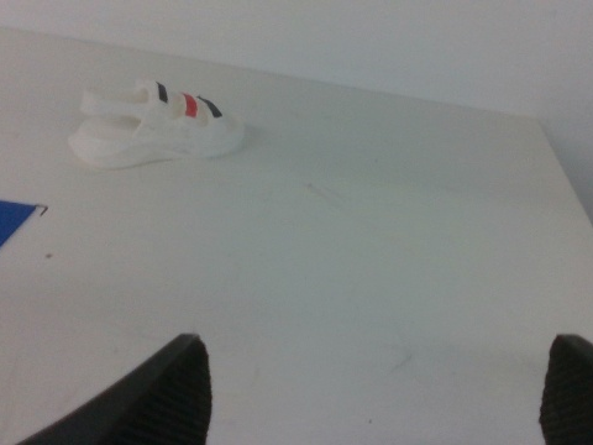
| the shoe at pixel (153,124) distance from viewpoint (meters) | 0.409 |
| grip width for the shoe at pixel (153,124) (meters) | 0.061 |
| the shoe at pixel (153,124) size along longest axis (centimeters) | 10.7 |
